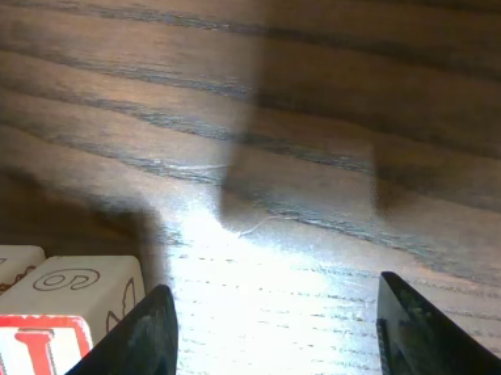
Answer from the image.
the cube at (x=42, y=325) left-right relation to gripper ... Left
